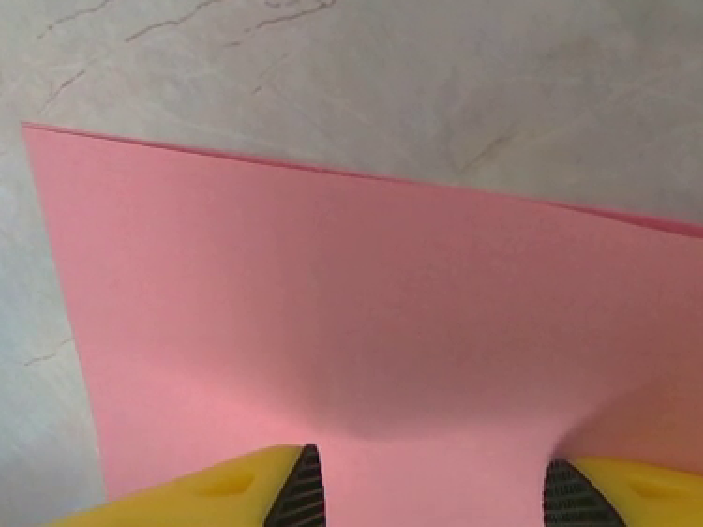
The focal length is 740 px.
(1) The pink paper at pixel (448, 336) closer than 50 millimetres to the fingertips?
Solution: yes
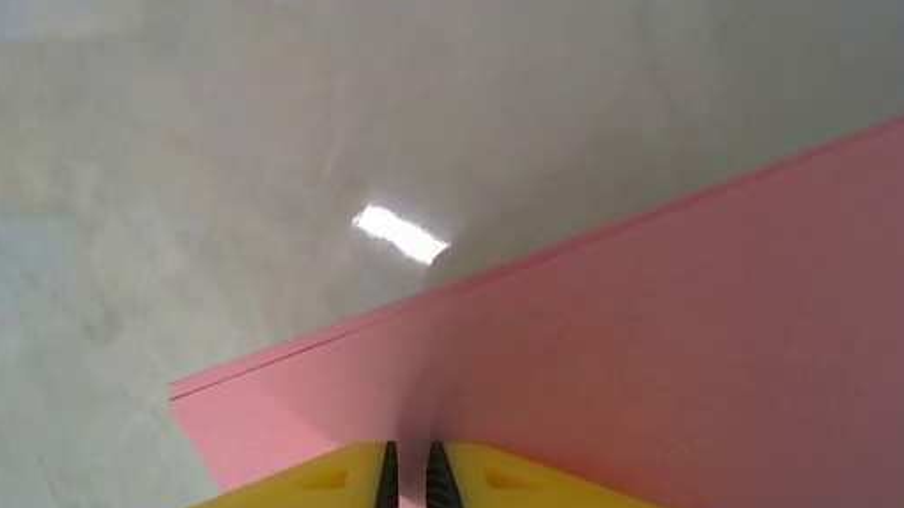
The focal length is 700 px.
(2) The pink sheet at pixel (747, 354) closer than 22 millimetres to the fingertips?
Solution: no
